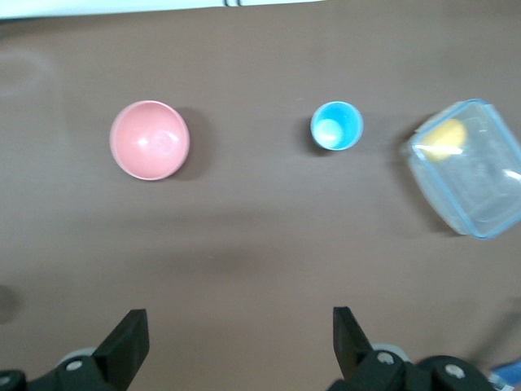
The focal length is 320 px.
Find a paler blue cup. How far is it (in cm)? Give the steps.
Pixel: (337, 122)
Endpoints: (336, 101), (336, 150)
Apparent size = 150 - 101 = 49 px
Real size: about 8.4 cm
Distance = focal length * real size / apparent size = 320 * 8.4 / 49 = 54.9 cm
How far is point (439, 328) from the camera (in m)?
0.58
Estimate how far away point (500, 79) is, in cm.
54.5
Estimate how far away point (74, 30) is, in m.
0.58
